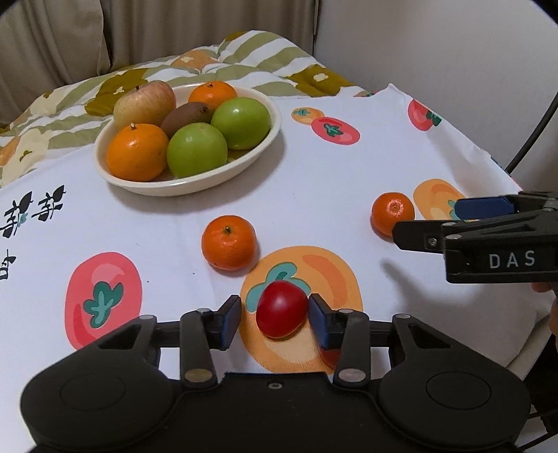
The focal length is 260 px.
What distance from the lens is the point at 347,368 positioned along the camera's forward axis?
0.064m

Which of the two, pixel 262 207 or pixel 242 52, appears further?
pixel 242 52

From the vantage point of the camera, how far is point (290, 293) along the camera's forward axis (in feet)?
0.476

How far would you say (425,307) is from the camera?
175 millimetres

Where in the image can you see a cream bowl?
(195, 181)

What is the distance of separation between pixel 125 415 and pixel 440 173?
0.354m

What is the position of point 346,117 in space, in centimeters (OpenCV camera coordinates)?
(9.8, -16.9, 31.6)

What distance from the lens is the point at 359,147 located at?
278mm

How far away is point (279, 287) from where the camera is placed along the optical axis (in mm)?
149

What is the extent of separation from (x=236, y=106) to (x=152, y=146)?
0.273 ft

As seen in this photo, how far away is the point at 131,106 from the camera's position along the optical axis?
20.9 cm

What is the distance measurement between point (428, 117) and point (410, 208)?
0.216 meters

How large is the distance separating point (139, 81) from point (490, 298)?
1.007 metres

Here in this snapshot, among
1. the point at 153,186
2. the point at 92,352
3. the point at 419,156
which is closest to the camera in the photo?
the point at 92,352

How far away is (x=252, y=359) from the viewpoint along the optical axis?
15.1 centimetres

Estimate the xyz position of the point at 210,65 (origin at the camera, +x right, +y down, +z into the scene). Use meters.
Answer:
(-0.247, -0.680, 0.812)

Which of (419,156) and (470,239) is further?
(419,156)

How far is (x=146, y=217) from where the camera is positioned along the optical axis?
0.676 ft

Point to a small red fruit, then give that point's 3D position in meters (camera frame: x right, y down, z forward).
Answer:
(281, 309), at (0.004, 0.038, 0.141)
